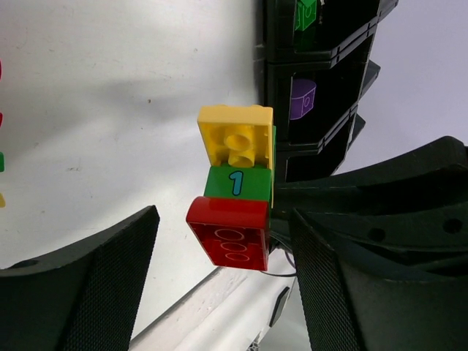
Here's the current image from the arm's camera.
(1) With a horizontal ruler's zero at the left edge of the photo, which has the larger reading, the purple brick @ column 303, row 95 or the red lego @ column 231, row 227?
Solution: The purple brick.
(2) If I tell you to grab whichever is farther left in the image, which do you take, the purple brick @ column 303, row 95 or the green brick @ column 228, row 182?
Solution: The green brick.
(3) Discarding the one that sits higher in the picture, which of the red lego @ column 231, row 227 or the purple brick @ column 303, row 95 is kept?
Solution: The red lego.
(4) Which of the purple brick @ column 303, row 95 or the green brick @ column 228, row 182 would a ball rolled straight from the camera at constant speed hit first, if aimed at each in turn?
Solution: The green brick.
